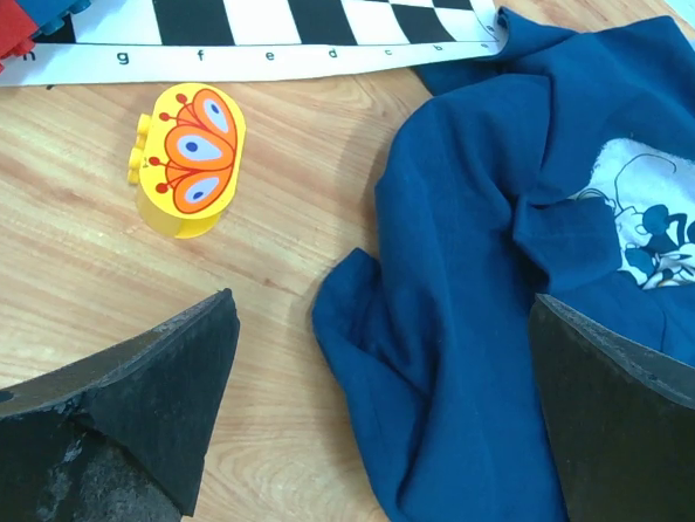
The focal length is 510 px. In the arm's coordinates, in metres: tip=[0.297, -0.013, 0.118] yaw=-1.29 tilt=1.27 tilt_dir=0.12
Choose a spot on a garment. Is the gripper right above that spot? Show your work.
Garment: pixel (467, 311)
Going straight down, the gripper lands at: (275, 350)
Gap right in the picture ≈ 0.102 m
Gap up in the picture ≈ 0.027 m
Picture right, in the arm's axes = (cos(yaw), sin(yaw)) = (cos(-1.29), sin(-1.29)) = (0.277, -0.961)
Picture up, in the arm's axes = (-sin(yaw), cos(yaw)) = (0.961, 0.277)
Move = gap right · picture right + gap up · picture up = 0.102 · (0.277, -0.961) + 0.027 · (0.961, 0.277) = (0.054, -0.091) m
Goal = tip + move = (0.297, -0.013) + (0.054, -0.091) = (0.351, -0.104) m
Distance to move = √(0.054² + (-0.091)²) = 0.106 m
Lined up (within 0.02 m)? 0.106 ≥ 0.02, so no
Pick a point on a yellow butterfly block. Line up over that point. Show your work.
Yellow butterfly block: pixel (188, 159)
Going straight down, the gripper lands at: (275, 350)
Gap right in the picture ≈ -0.053 m
Gap up in the picture ≈ 0.072 m
Picture right, in the arm's axes = (cos(yaw), sin(yaw)) = (cos(-1.29), sin(-1.29)) = (0.277, -0.961)
Picture up, in the arm's axes = (-sin(yaw), cos(yaw)) = (0.961, 0.277)
Move = gap right · picture right + gap up · picture up = -0.053 · (0.277, -0.961) + 0.072 · (0.961, 0.277) = (0.055, 0.071) m
Goal = tip + move = (0.297, -0.013) + (0.055, 0.071) = (0.352, 0.058) m
Distance to move = √(0.055² + 0.071²) = 0.090 m
Lined up to begin with (within 0.02 m)? 0.090 ≥ 0.02, so no
